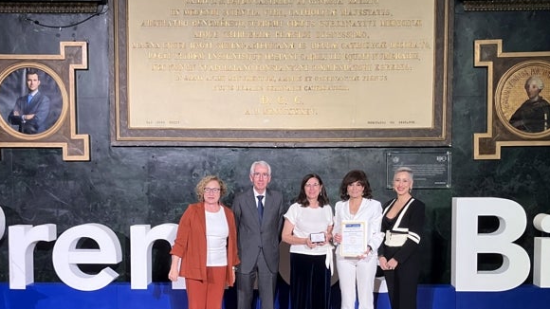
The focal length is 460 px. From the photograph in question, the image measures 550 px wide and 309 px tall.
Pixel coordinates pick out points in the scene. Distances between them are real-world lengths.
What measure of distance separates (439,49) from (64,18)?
3.75m

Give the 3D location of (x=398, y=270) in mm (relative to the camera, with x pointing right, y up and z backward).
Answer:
(978, -918, -3617)

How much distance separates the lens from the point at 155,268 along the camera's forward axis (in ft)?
15.6

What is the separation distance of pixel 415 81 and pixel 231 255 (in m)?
2.49

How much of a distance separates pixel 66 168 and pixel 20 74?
1.04 m

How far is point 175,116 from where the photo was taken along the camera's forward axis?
15.3ft

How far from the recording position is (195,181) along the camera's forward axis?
471cm

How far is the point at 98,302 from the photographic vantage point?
172 inches

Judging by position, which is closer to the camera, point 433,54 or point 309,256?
point 309,256

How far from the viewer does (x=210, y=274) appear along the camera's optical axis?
3683mm

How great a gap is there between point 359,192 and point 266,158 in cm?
126

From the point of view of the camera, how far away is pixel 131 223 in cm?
473

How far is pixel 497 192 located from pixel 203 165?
297cm

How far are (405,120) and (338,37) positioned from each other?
1068mm

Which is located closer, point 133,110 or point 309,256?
point 309,256

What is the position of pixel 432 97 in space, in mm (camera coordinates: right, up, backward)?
(1571, 570, -4571)

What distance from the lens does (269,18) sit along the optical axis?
15.2ft

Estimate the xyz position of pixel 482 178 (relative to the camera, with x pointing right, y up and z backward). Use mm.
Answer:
(2079, -243, -4587)

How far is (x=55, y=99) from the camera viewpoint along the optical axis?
4.70 meters

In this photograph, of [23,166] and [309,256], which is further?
[23,166]

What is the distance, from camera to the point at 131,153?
4.72 metres
